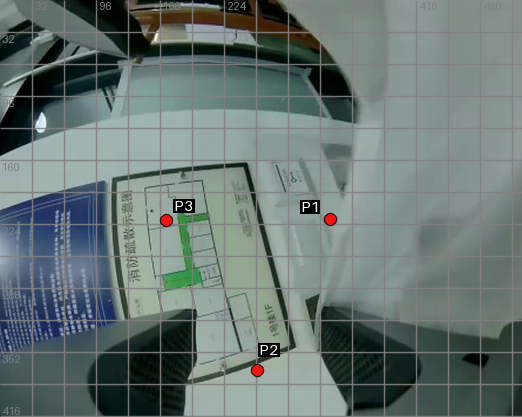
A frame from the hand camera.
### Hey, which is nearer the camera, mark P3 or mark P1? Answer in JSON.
{"answer": "mark P3"}

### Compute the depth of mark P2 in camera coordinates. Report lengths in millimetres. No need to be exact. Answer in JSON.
{"answer_mm": 187}

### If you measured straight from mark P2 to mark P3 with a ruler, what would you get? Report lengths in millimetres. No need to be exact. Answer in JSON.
{"answer_mm": 244}

